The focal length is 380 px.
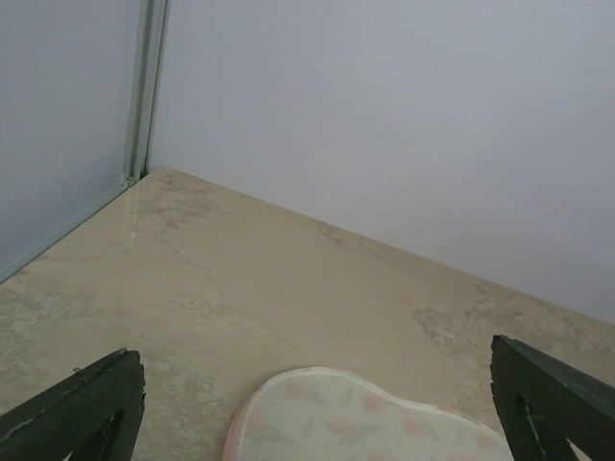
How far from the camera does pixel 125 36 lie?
1.576 ft

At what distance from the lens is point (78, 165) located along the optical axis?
481mm

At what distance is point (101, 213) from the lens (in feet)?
1.586

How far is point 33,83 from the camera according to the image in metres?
0.358

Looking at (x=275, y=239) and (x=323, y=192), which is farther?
(x=323, y=192)

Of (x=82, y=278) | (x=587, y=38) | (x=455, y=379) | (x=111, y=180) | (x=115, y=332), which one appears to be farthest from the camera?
(x=111, y=180)

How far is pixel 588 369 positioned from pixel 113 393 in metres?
0.686

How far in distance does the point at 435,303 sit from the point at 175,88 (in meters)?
0.519

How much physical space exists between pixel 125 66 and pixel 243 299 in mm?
355

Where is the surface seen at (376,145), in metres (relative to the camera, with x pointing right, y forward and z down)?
(0.106, 0.591, -0.136)

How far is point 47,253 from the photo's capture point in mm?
399

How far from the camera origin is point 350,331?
0.455 meters

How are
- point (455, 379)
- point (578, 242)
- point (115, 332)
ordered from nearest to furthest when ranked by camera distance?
1. point (115, 332)
2. point (455, 379)
3. point (578, 242)

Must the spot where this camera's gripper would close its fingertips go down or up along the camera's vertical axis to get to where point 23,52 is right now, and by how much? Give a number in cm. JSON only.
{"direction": "up", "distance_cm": 19.6}

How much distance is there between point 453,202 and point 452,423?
35.4 centimetres

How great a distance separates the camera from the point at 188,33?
1.770 feet

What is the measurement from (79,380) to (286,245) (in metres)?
0.491

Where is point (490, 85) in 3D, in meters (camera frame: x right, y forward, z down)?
(0.258, 0.530, -0.208)

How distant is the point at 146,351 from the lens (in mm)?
343

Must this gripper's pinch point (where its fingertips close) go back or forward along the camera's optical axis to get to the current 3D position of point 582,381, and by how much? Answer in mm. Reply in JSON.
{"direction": "back", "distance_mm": 30}

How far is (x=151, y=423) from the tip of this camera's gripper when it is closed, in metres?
0.261

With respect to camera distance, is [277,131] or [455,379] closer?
[455,379]

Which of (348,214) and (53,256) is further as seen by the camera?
(348,214)

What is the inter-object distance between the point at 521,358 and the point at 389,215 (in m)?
0.580

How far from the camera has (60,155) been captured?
0.436 m

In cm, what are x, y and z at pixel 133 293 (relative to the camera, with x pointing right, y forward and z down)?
(-18.5, 39.3, 6.5)

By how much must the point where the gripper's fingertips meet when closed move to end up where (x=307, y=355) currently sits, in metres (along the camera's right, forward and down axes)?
(-0.002, 0.307, 0.099)
